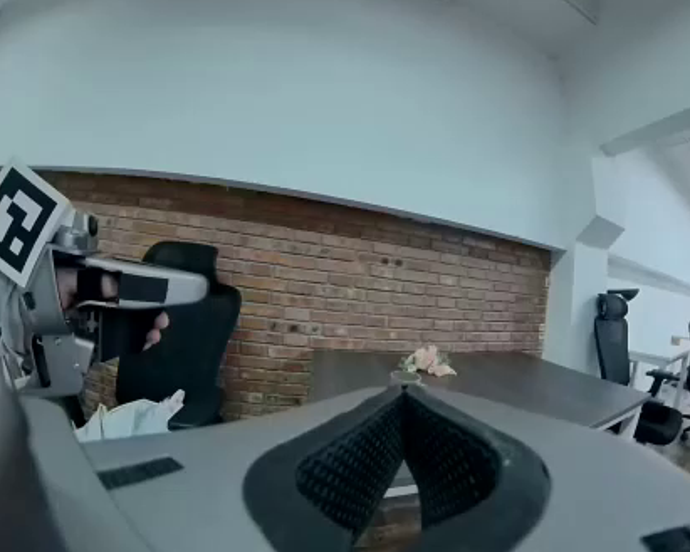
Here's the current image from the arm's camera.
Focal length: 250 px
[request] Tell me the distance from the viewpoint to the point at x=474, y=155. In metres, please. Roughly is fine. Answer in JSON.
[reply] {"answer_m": 1.09}
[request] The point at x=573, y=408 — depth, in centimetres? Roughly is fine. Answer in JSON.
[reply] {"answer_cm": 53}
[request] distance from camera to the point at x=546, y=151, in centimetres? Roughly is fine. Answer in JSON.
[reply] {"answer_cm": 114}
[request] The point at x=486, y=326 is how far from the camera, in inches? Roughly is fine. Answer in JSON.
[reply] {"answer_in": 49}
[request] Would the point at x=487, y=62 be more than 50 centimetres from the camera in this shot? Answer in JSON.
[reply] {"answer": true}
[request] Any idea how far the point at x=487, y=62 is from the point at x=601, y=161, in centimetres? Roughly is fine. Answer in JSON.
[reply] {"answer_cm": 97}
